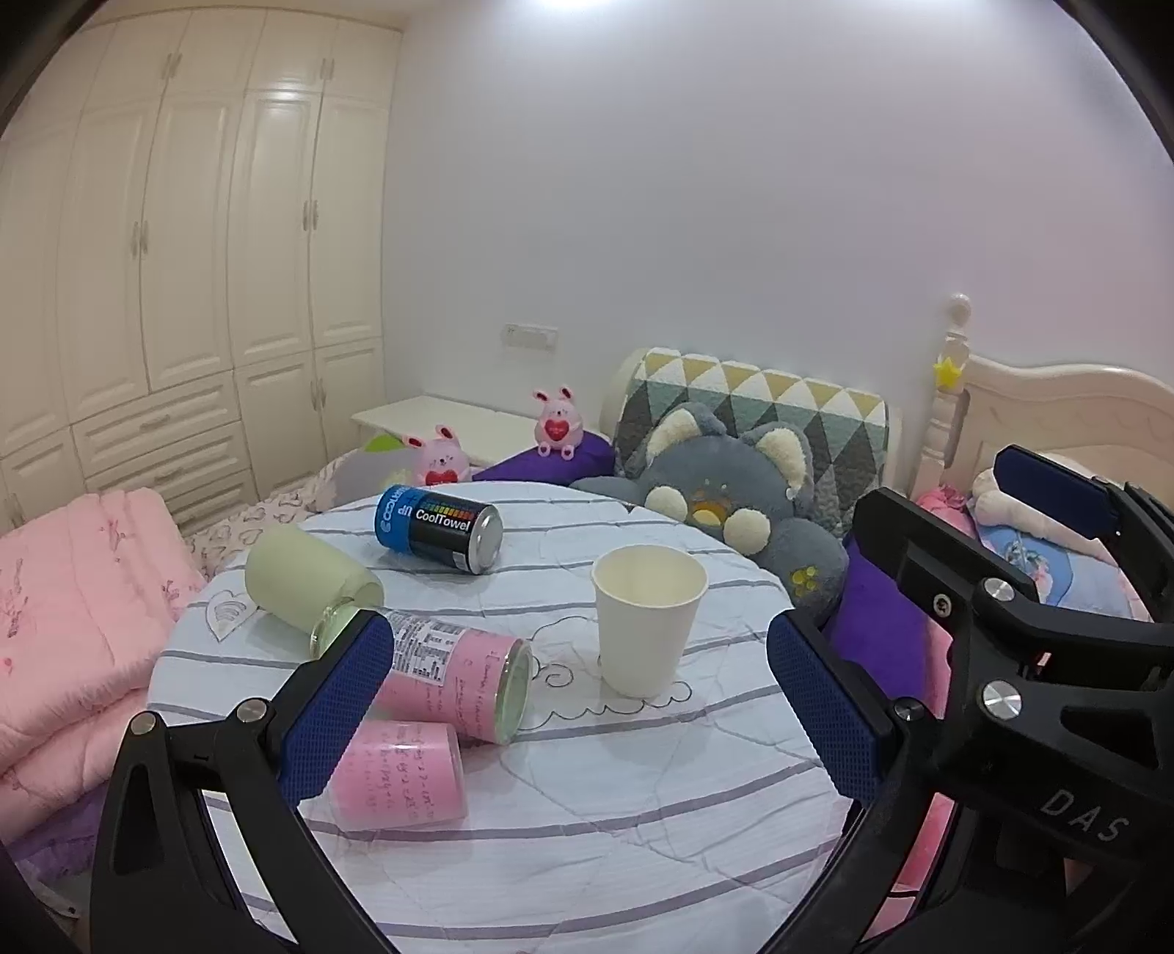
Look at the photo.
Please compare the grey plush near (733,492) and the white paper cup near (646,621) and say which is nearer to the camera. the white paper cup
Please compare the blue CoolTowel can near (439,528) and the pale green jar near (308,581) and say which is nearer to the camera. the pale green jar
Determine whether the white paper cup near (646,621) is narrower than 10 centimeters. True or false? true
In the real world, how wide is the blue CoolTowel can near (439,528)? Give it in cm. 6.3 centimeters
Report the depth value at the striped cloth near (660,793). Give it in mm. 209 millimeters
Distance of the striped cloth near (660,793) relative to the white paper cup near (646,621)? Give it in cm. 10.5 centimeters
